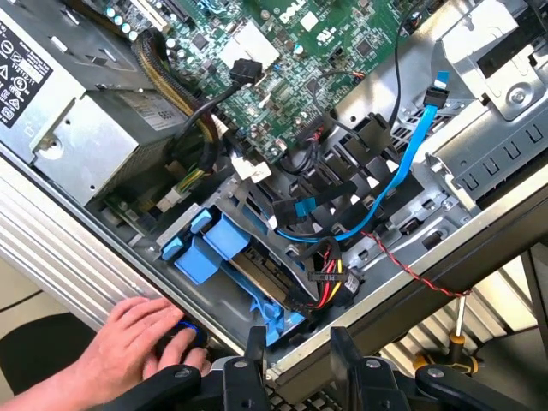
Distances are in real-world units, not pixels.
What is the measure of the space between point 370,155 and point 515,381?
0.439 meters

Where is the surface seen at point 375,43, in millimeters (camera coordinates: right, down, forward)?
(99, -161, 325)

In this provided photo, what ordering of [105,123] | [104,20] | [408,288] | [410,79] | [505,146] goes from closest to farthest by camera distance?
[105,123], [408,288], [505,146], [104,20], [410,79]

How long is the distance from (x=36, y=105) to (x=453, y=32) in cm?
29.1

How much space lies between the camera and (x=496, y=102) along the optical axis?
0.849ft

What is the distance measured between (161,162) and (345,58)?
21.1cm

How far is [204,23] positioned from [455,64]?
229 millimetres

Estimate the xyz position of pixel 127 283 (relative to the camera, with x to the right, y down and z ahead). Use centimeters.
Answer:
(-19.8, 10.1, 45.5)

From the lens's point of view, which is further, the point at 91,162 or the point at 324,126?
the point at 324,126

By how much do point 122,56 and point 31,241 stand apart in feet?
0.960

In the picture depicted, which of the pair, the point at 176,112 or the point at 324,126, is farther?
the point at 324,126

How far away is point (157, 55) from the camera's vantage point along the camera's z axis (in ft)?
0.872

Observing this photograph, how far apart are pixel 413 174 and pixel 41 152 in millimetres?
278

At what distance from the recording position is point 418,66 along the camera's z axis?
0.343 metres

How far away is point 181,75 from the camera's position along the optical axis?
1.100ft

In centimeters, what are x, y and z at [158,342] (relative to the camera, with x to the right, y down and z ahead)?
(-14.6, 16.9, 42.8)

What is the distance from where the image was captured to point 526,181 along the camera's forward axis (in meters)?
0.211

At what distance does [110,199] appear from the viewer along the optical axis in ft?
0.842

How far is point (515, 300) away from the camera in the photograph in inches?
17.24

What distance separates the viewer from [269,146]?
14.24 inches

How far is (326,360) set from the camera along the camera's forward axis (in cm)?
25.8

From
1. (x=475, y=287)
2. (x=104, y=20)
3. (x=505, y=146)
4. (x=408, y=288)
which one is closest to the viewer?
(x=408, y=288)

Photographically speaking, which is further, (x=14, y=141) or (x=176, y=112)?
(x=176, y=112)
